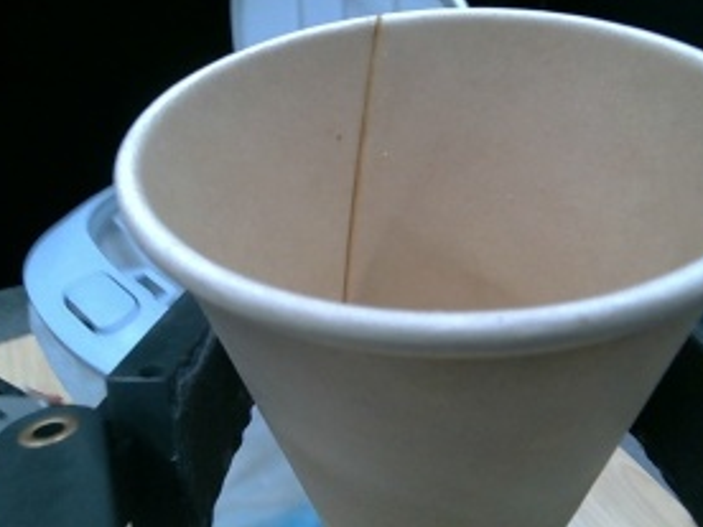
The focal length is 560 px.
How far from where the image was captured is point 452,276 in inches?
5.18

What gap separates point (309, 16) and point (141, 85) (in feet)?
3.870

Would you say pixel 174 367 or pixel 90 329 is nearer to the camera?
pixel 174 367

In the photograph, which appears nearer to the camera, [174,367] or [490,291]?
[174,367]

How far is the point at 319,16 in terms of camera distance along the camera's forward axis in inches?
11.37

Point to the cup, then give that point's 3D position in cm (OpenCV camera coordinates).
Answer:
[457, 276], at (2.5, 0.3, 13.1)

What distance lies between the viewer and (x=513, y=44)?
0.292ft

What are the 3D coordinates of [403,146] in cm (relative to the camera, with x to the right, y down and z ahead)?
(1.0, -2.3, 10.8)

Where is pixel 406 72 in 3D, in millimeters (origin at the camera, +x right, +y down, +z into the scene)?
(10, -33, 95)

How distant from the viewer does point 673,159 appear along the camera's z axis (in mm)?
76

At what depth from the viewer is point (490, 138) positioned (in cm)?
10.0

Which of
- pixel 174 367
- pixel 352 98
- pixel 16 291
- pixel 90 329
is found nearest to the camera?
pixel 174 367

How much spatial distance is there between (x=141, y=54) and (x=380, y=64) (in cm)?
136.8

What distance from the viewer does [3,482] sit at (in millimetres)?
59

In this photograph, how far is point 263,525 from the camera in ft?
0.845

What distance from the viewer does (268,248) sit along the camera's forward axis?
9.6 cm

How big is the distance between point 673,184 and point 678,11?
1455 millimetres

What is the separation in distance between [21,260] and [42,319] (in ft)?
4.779
